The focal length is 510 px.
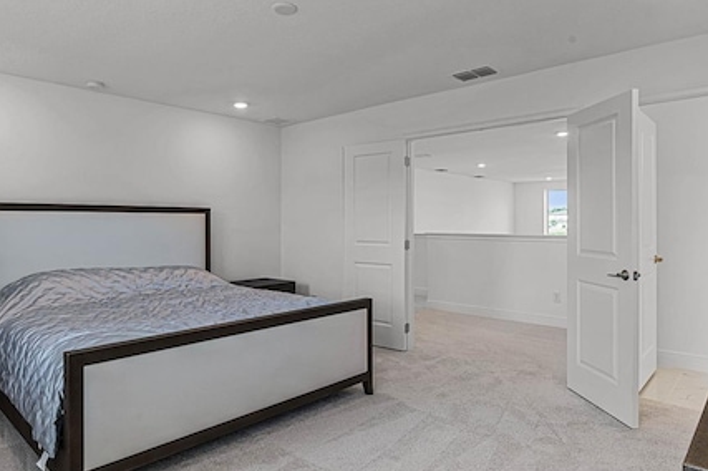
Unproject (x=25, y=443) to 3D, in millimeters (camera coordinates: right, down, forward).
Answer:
(-1811, 1146, 2668)

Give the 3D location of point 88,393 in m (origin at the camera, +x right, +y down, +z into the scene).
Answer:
(-1.15, 0.69, 2.12)

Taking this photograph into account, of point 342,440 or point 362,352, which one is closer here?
point 342,440

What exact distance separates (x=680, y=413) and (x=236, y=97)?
406 cm

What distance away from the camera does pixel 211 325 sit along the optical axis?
105 inches

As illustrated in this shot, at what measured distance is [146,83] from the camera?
4.03 metres

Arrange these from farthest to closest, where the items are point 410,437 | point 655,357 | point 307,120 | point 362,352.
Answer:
1. point 307,120
2. point 655,357
3. point 362,352
4. point 410,437

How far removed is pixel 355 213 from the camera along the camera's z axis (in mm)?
5278

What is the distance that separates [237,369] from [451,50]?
8.07ft

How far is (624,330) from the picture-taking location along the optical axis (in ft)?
10.6

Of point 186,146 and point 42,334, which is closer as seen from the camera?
point 42,334

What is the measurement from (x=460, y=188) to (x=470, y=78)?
6.73 meters

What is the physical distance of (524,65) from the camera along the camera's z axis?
382cm

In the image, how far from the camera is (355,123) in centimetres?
524

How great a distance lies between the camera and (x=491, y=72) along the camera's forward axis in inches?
156

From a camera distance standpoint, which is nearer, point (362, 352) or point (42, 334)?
point (42, 334)

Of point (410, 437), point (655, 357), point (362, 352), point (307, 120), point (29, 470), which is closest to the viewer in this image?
point (29, 470)

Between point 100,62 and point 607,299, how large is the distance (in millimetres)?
3795

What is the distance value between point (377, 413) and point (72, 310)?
211cm

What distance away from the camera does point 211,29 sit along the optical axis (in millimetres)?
2946

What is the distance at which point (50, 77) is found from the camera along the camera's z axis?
3.77 meters

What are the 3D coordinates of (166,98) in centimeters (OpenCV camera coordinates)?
(-175, -127, 452)

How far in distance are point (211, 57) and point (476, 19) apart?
5.78ft
